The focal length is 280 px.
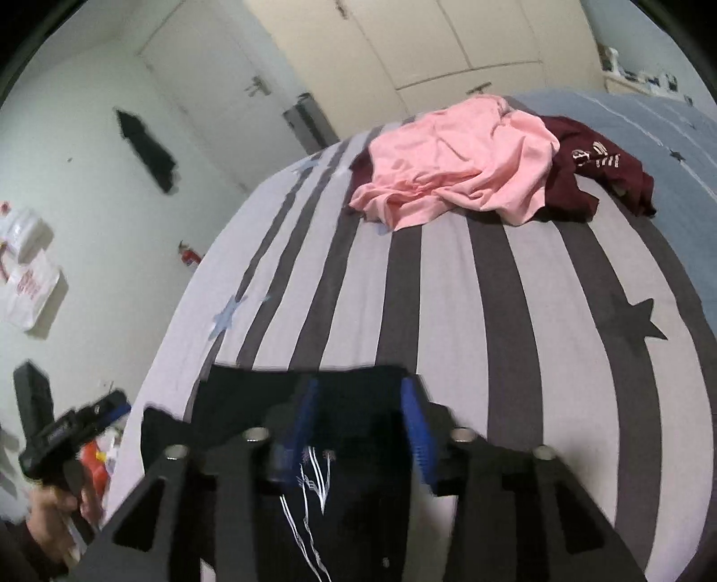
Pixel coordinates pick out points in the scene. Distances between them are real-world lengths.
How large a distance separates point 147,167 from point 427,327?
232.3 centimetres

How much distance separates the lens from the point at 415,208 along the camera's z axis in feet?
1.139

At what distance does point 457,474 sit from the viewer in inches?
2.46

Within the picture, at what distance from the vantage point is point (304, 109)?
125.0 centimetres

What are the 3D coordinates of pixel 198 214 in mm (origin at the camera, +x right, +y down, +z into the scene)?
(-1311, -783, 1881)

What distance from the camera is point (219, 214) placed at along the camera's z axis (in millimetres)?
2069

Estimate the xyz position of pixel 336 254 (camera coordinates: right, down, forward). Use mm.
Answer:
(-32, -79, 388)

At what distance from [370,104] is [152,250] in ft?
5.538

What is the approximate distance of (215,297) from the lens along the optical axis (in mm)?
506

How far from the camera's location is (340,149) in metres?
0.718

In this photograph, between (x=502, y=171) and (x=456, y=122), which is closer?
(x=502, y=171)

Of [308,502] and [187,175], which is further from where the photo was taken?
[187,175]

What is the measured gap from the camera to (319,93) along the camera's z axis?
107.4cm

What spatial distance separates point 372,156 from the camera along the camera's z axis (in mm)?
434

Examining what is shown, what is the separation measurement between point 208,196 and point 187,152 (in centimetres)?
46.9

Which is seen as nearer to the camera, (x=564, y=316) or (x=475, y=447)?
(x=475, y=447)

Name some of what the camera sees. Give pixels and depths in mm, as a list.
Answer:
- black garment (359,403): 213 mm

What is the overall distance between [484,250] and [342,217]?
0.853 feet
